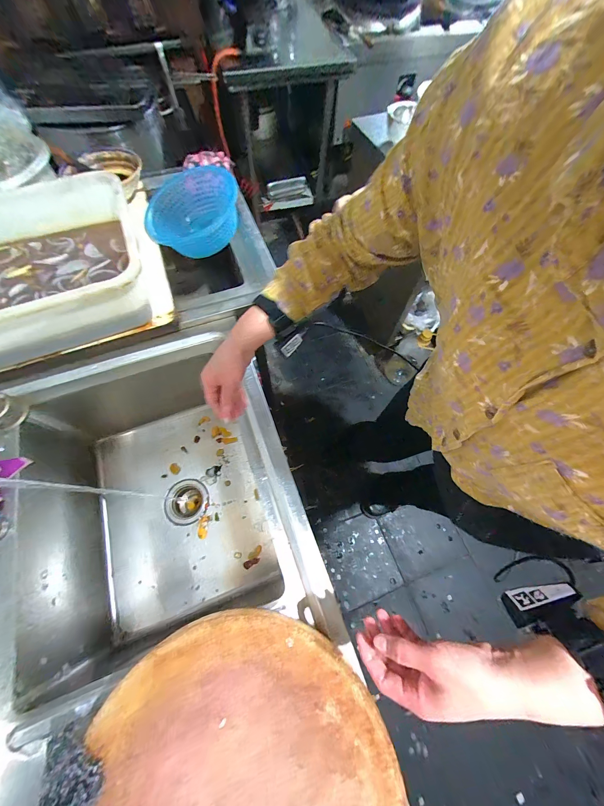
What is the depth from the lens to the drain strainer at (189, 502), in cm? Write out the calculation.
Edges: (186, 479), (186, 525)
Real size parallel to the image plane ≈ 12.5 cm
Size in pixels = 525 − 479 = 46 px
Focal length ≈ 280 px
Depth = focal length × real size ÷ size in pixels = 280 × 12.5 ÷ 46 = 76.1 cm
